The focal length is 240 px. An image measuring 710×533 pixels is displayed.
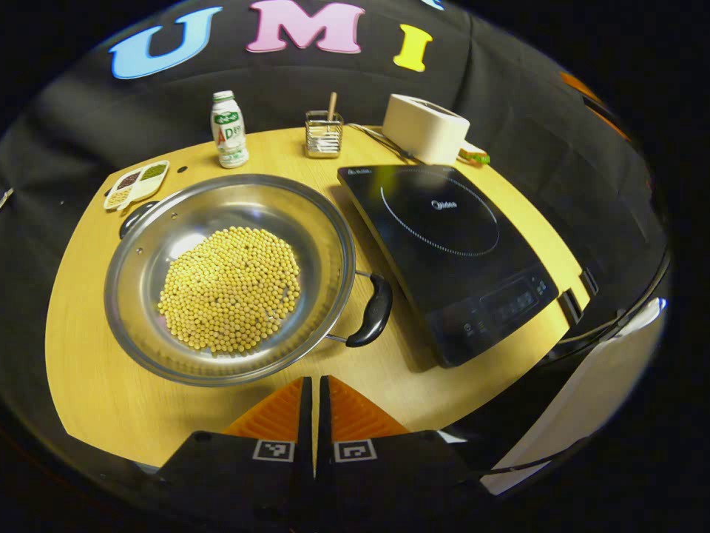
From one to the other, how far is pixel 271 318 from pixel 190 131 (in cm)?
69.9

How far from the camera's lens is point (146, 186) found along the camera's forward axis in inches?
12.98

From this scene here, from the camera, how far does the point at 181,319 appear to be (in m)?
0.202

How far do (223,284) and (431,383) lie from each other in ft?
0.891

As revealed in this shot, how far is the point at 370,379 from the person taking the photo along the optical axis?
22.3cm

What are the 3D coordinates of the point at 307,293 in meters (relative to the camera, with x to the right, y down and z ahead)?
(-0.051, 0.034, 0.252)

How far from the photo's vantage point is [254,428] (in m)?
0.069

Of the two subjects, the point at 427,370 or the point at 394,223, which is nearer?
the point at 427,370

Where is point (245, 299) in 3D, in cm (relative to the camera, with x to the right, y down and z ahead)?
(-11.9, 4.1, 23.7)

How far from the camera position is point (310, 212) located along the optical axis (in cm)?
26.3

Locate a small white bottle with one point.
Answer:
[228,129]

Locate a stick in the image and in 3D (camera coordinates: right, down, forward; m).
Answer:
(332, 106), at (-0.030, -0.413, 0.425)

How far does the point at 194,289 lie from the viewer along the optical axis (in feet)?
0.745

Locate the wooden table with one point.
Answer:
[83,370]

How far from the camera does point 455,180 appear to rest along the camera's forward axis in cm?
39.9

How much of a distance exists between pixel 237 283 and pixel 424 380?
248mm

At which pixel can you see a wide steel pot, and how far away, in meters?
(135, 303), 0.172 meters

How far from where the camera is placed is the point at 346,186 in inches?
13.35

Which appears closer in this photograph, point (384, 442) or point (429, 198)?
point (384, 442)

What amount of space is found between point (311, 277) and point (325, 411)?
0.602 feet

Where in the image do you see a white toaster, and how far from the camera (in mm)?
[423,127], 439 mm

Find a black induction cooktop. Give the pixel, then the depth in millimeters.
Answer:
(453,252), 287 millimeters

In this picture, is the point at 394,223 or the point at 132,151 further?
the point at 132,151
